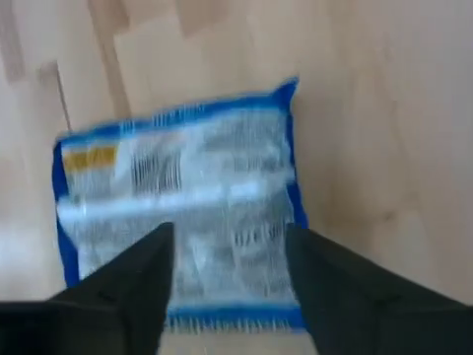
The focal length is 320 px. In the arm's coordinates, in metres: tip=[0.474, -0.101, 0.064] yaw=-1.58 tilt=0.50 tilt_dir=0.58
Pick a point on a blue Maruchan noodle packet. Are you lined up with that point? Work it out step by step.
Blue Maruchan noodle packet: at (189, 167)
Spot straight below the gripper: (255, 223)
Offset right in the picture ≈ -0.035 m
Offset up in the picture ≈ 0.031 m
Picture right, in the arm's axes = (cos(yaw), sin(yaw)) = (cos(-1.58), sin(-1.58)) = (-0.009, -1.000)
Picture up, in the arm's axes = (-sin(yaw), cos(yaw)) = (1.000, -0.009)
Move = offset right × picture right + offset up × picture up = -0.035 × (-0.009, -1.000) + 0.031 × (1.000, -0.009) = (0.031, 0.035) m
Target = tip + move = (0.474, -0.101) + (0.031, 0.035) = (0.505, -0.066) m
Length of the move = √(0.031² + 0.035²) = 0.047 m
Lined up (within 0.02 m)? 0.047 ≥ 0.02, so no
